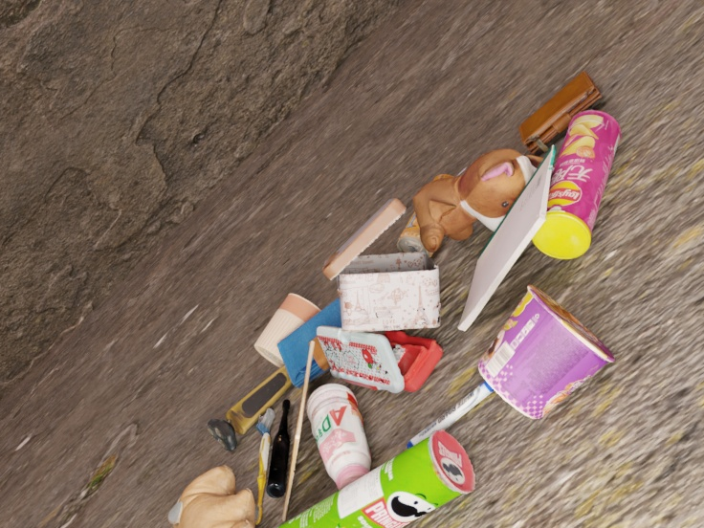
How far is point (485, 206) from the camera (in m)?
1.145
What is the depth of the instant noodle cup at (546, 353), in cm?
87.6
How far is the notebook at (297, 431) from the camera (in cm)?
117.5
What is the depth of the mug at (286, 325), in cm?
143.8
